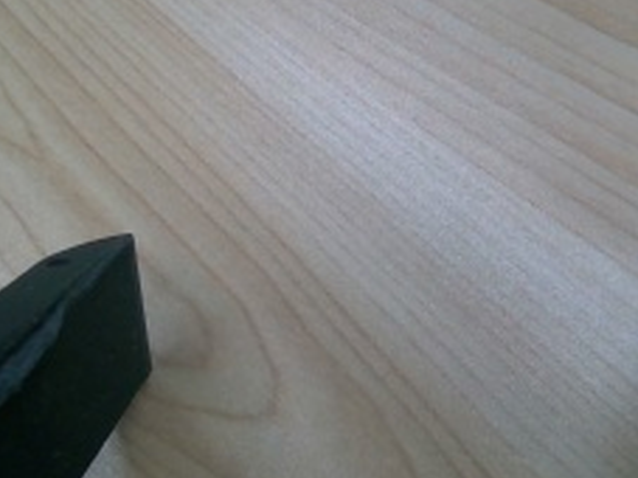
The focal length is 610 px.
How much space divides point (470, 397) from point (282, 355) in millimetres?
38

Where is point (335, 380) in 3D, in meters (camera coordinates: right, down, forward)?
(0.004, 0.027, 0.120)

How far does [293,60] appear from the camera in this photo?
151 millimetres

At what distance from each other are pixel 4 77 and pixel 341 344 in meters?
0.114

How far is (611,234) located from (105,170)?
0.373ft

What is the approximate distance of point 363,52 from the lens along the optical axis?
0.487ft

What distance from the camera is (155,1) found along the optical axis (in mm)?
166

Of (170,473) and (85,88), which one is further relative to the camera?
(85,88)

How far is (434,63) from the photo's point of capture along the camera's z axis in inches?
5.68

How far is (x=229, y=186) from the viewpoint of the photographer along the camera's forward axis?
14.0 cm

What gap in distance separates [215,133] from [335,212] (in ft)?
0.118

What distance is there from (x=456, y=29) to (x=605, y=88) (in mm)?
39

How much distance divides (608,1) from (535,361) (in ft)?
0.306

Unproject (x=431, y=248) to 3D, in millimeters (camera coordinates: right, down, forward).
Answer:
(24, 2, 127)

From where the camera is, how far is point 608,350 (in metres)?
0.113

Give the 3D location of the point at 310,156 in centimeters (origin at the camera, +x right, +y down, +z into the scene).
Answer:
(-0.2, -1.9, 14.0)

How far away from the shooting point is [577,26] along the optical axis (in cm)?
14.2

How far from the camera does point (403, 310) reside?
12.3 cm

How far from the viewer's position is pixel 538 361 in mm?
114
